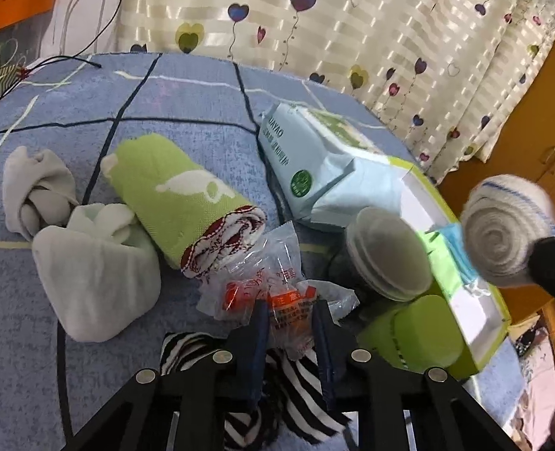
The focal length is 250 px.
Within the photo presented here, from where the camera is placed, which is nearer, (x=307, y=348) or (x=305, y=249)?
(x=307, y=348)

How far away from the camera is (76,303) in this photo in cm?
9.0

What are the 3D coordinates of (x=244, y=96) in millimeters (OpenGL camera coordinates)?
(-52, 203, -360)

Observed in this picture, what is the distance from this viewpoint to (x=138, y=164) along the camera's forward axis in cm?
13.6

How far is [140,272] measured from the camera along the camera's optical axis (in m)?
0.11

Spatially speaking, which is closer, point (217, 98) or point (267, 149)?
point (267, 149)

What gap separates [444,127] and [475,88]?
0.727ft

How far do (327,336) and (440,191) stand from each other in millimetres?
1159

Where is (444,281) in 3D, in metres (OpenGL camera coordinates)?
(0.187, -0.060, -0.234)

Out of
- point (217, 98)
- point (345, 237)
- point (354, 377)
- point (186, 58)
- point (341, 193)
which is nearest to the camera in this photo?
point (354, 377)

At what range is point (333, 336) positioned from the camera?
0.09 m

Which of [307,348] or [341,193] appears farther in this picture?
[341,193]

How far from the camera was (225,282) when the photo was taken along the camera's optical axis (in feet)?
0.42

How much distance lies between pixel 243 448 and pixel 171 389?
2.30 inches

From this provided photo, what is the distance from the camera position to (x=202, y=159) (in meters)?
0.23

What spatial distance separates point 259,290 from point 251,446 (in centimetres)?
7.9

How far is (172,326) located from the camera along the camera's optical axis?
128 millimetres

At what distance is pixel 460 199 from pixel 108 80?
4.000ft

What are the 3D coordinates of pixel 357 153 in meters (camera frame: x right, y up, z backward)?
(0.063, 0.057, -0.188)

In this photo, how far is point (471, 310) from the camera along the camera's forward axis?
0.775 ft

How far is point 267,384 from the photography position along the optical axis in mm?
106

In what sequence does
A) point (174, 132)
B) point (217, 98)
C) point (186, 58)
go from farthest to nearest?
point (186, 58), point (217, 98), point (174, 132)
